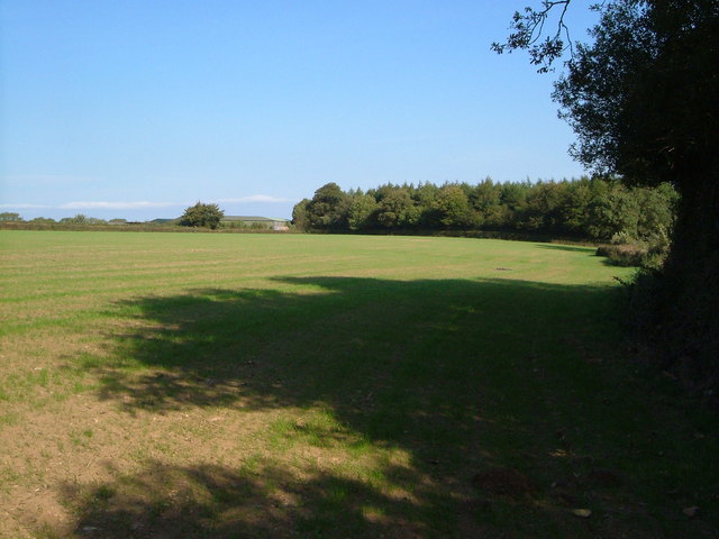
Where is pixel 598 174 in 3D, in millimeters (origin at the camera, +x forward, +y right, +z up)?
(15250, 6553, 2606)

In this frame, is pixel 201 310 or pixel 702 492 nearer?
pixel 702 492

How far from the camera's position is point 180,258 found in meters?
34.9

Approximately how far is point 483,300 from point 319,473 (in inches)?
556

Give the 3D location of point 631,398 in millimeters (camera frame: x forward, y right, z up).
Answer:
(8328, 4084, -1928)

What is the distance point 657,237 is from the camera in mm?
31656

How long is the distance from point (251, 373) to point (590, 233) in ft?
251

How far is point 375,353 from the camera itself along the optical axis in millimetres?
10711

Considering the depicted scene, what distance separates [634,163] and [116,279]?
61.6ft

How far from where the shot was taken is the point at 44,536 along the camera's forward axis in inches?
165

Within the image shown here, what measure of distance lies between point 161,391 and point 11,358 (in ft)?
10.6

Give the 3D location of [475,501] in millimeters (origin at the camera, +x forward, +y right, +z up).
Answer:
(5016, 1050, -2094)

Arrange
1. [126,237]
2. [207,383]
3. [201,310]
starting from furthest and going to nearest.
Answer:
[126,237] → [201,310] → [207,383]

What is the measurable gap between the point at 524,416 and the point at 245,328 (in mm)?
7208

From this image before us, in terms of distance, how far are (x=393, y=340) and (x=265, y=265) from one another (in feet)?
69.2

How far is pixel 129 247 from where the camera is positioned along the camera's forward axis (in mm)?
45656

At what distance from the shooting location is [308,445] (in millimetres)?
6168

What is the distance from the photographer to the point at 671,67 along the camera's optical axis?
8828mm

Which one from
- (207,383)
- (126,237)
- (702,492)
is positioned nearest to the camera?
(702,492)

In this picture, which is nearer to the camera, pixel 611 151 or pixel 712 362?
pixel 712 362

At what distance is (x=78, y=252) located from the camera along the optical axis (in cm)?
3766

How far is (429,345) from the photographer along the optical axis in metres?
11.5

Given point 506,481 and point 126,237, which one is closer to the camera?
point 506,481
